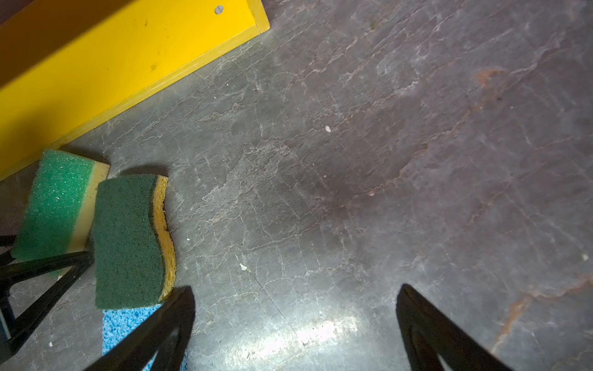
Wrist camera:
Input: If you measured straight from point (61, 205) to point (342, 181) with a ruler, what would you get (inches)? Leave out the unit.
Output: 11.0
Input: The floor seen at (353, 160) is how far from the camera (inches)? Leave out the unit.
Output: 7.1
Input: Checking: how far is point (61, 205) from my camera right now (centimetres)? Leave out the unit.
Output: 21.1
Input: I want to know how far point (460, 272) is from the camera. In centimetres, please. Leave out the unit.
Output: 15.3
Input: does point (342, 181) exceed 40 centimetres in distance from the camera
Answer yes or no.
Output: No
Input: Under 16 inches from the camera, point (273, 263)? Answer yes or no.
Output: Yes
